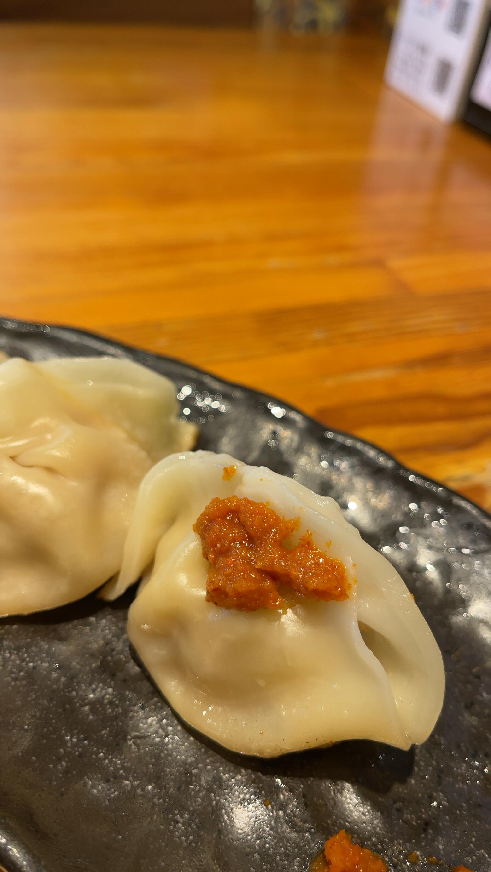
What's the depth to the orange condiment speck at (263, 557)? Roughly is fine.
about 149 millimeters

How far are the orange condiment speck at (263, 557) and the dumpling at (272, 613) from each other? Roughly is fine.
about 12 millimeters

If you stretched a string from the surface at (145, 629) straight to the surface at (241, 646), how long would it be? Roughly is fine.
about 20 millimeters

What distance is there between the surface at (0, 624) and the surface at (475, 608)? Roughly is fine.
about 93 millimeters

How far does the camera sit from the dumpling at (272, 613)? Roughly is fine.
about 154 millimeters

